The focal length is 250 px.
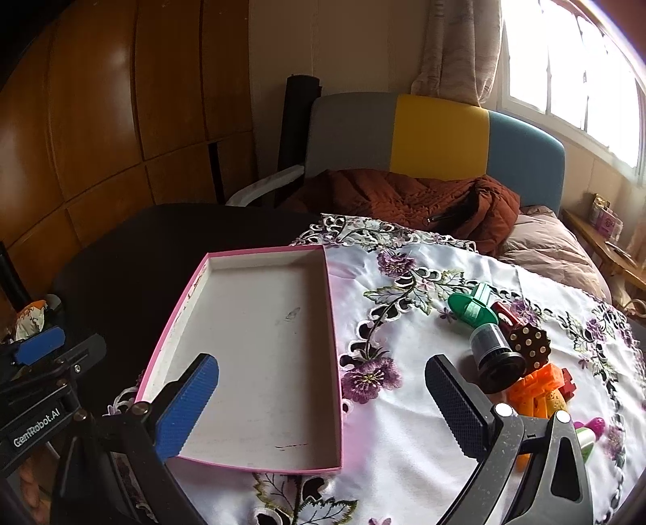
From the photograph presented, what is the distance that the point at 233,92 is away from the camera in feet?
3.31

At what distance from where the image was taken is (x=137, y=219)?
633mm

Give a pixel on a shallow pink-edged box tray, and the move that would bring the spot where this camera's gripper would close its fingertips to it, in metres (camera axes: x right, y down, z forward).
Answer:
(337, 364), offset (0.013, 0.033, 0.075)

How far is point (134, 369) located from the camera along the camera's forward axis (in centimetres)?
22.4

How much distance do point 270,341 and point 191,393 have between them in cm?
18.4

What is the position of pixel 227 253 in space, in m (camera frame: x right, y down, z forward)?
(-0.147, -0.045, 0.366)

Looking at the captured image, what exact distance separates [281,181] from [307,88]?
0.54 m

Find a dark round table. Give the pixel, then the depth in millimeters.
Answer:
(133, 250), 461 millimeters

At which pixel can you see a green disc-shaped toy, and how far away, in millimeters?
(472,309), 266 millimeters

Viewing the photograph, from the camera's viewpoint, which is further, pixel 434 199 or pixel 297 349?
pixel 434 199

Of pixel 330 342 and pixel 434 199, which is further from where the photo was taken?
pixel 434 199

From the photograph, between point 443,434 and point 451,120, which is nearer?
point 443,434

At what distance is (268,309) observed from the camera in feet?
0.99

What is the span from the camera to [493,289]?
0.33 metres

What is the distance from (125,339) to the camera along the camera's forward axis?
260mm

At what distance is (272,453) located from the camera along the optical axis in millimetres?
166

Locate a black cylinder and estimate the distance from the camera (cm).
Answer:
(495, 358), 19.0 cm

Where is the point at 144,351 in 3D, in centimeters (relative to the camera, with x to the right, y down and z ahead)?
(-22.3, 8.8, 24.7)

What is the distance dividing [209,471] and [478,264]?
1.585 feet

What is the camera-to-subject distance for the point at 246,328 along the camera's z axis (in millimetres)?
277

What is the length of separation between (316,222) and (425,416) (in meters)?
0.41
